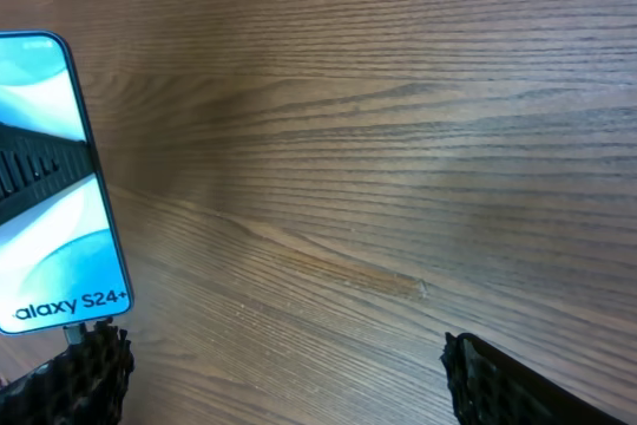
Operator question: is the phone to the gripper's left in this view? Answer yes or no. Yes.
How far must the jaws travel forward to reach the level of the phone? Around 107 mm.
